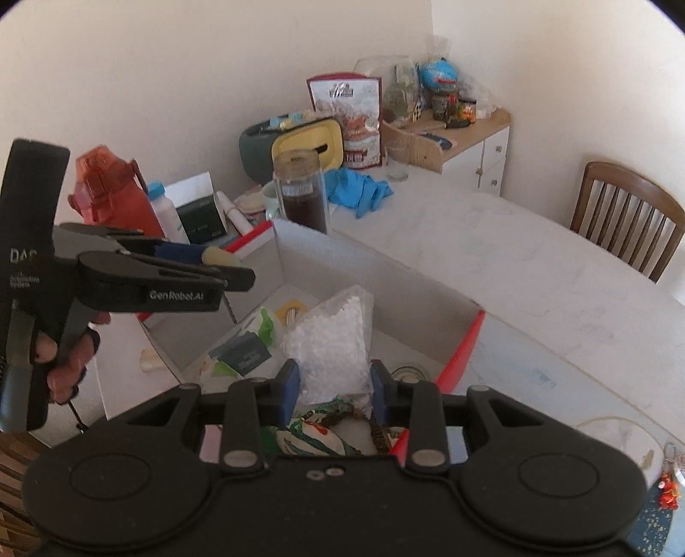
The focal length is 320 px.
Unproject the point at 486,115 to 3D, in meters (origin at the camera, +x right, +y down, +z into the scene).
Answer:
(0.540, -0.629, 0.921)

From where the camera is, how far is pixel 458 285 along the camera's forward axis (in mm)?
429

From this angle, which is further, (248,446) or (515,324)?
(515,324)

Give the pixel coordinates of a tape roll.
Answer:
[292, 310]

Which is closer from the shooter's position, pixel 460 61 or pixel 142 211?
pixel 142 211

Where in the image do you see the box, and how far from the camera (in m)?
[384,275], 0.325 m

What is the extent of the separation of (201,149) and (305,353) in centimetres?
65.3

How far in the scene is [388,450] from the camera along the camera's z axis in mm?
272

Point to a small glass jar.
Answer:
(408, 372)

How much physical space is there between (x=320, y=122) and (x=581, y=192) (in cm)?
90.0

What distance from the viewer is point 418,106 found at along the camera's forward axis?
2.944 ft

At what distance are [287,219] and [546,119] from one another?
107.2 cm

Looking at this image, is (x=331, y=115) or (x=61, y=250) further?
(x=331, y=115)

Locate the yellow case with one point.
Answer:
(218, 256)

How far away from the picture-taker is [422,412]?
7.6 cm

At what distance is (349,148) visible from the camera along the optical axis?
2.223ft

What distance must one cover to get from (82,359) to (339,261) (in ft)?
0.906

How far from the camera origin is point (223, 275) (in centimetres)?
20.5

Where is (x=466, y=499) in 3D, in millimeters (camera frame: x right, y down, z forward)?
(23, 36, 44)

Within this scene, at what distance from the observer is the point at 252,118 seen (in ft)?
2.182

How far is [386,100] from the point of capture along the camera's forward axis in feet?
2.642
